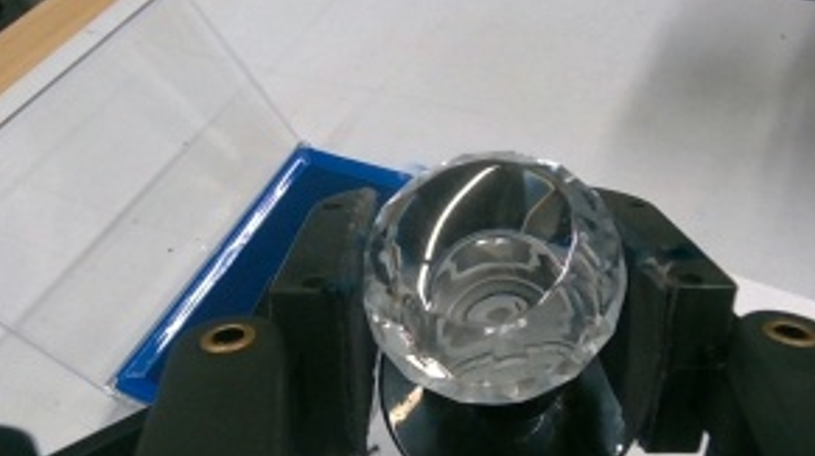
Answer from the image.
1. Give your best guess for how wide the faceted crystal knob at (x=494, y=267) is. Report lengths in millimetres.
39
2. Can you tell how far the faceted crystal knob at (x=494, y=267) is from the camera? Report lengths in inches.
3.7
